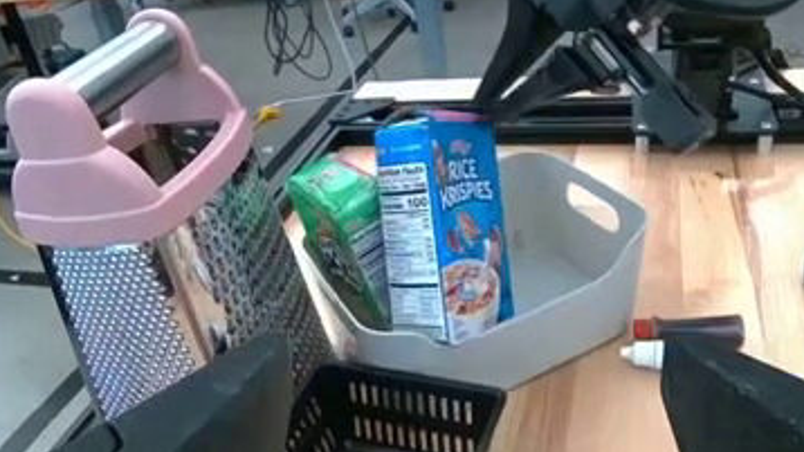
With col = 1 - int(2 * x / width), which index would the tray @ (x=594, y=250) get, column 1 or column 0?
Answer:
column 0
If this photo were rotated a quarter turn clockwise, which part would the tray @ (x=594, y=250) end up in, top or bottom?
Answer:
bottom
